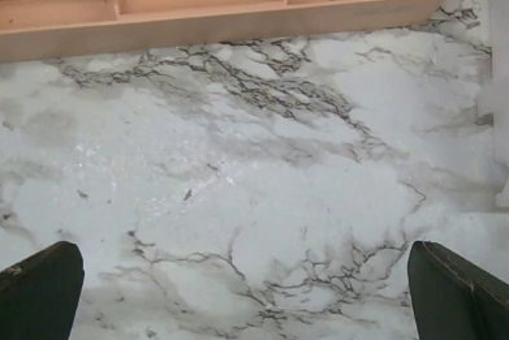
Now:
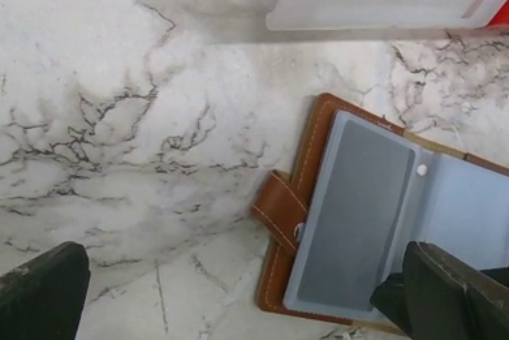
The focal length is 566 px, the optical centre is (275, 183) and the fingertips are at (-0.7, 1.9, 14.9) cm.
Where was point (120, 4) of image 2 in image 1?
[386, 182]
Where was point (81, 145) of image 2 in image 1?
[349, 279]
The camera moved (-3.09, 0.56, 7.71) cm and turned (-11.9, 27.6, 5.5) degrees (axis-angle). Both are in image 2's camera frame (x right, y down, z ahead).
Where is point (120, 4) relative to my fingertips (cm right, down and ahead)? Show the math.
Match in image 1: (386, 182)
Lens distortion: small
Without the rotation = (386, 182) rotated by (11.9, -27.6, -5.5) degrees = (99, 62)
Parallax in y = 62 - 4 = 58 px
Pixels from centre = 62 - 183 = -121 px
Depth = (focal length * move down - pixels from centre * move ahead) / parallax = (566 * 0.56 - (-121) * 7.71) / 58 = (316.96 - (-932.91)) / 58 = 1249.87 / 58 = 21.5 cm
Right of the camera = (x - centre x) * depth / focal length = (120 - 275) * 21.5 / 566 = -5.9 cm
Down from the camera = (y - centre y) * depth / focal length = (4 - 183) * 21.5 / 566 = -6.8 cm
Offset = (right, down, depth) - fingertips = (-5.9, -6.8, 21.5) - (-0.7, 1.9, 14.9) = (-5.2, -8.7, 6.6) cm
Would closing now pinch that exact spot? no
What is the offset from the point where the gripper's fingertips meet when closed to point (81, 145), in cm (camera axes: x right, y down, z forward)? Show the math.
Match in image 1: (349, 279)
Lens distortion: small
Without the rotation = (349, 279) rotated by (11.9, -27.6, -5.5) degrees = (71, 166)
Parallax in y = 166 - 145 = 21 px
Pixels from centre = 166 - 183 = -17 px
Depth = (focal length * move down - pixels from centre * move ahead) / parallax = (566 * 0.56 - (-17) * 7.71) / 21 = (316.96 - (-131.07)) / 21 = 448.03 / 21 = 21.3 cm
Right of the camera = (x - centre x) * depth / focal length = (81 - 275) * 21.3 / 566 = -7.3 cm
Down from the camera = (y - centre y) * depth / focal length = (145 - 183) * 21.3 / 566 = -1.4 cm
Offset = (right, down, depth) - fingertips = (-7.3, -1.4, 21.3) - (-0.7, 1.9, 14.9) = (-6.6, -3.3, 6.4) cm
Would closing now pinch that exact spot? no
